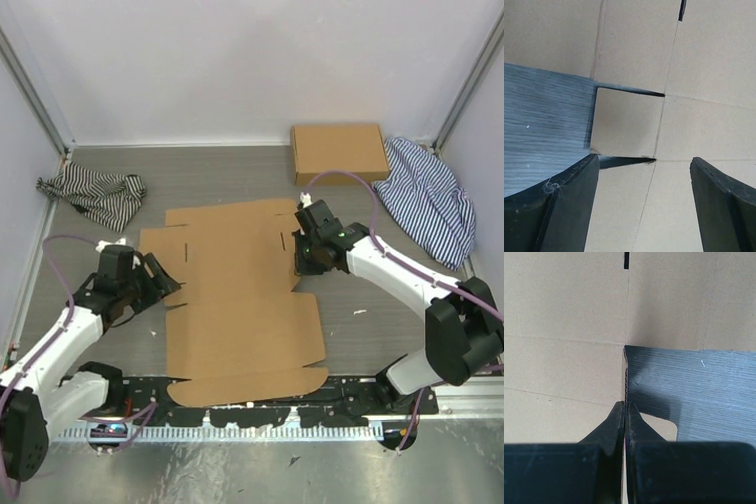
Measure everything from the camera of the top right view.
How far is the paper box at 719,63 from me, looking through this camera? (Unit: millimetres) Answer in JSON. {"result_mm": 222}
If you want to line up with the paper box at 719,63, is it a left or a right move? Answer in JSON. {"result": "right"}
